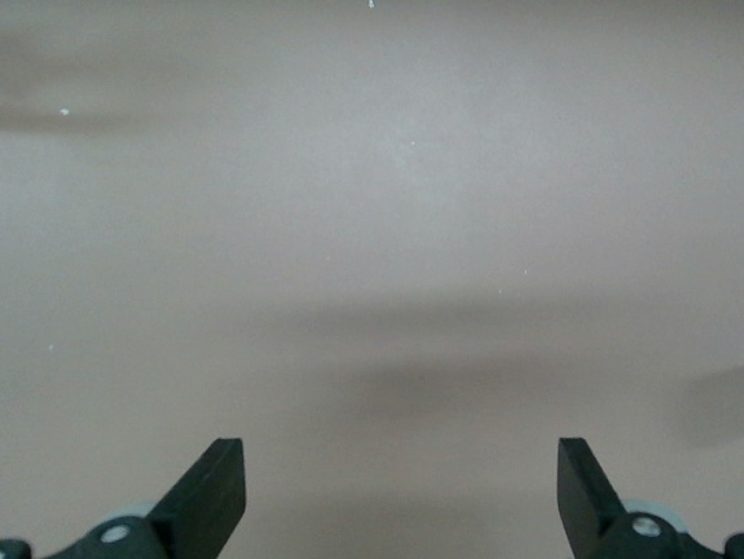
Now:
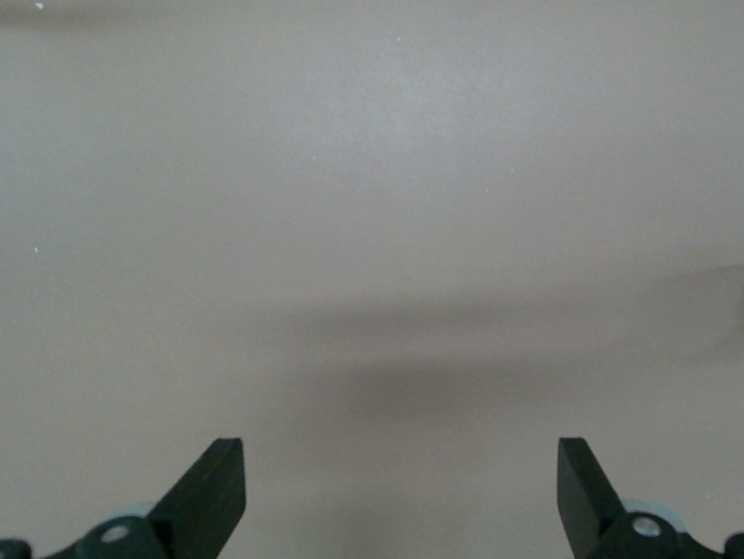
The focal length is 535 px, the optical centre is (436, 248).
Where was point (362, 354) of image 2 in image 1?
[373, 452]
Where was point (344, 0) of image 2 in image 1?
[358, 105]
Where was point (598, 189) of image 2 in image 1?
[611, 288]
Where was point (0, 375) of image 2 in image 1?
[6, 472]
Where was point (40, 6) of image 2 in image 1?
[65, 112]
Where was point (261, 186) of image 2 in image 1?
[274, 285]
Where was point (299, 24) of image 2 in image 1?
[313, 127]
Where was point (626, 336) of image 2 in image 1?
[640, 434]
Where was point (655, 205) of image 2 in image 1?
[667, 304]
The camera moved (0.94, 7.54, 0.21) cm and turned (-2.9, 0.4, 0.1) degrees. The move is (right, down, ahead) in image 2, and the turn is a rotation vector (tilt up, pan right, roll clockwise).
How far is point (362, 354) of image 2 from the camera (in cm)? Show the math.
Match in image 1: (373, 452)
Lens distortion: small
Corrected for the turn = (373, 452) rotated by (2.9, -0.4, -0.1) degrees = (371, 422)
Shift in y = 422 - 354 = 68 px
Pixels from centre = 422 - 248 = 174 px
Depth = (focal length * move down - pixels from centre * move ahead) / shift = (535 * 7.54 - 174 * 0.21) / 68 = (4033.9 - 36.54) / 68 = 3997.36 / 68 = 58.8 cm
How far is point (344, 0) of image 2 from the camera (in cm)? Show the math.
Match in image 1: (358, 105)
Lens distortion: small
Corrected for the turn = (358, 105) rotated by (2.9, -0.4, -0.1) degrees = (353, 76)
Shift in y = 76 - 0 = 76 px
Pixels from centre = 76 - 248 = -172 px
Depth = (focal length * move down - pixels from centre * move ahead) / shift = (535 * 7.54 - (-172) * 0.21) / 76 = (4033.9 - (-36.12)) / 76 = 4070.02 / 76 = 53.6 cm
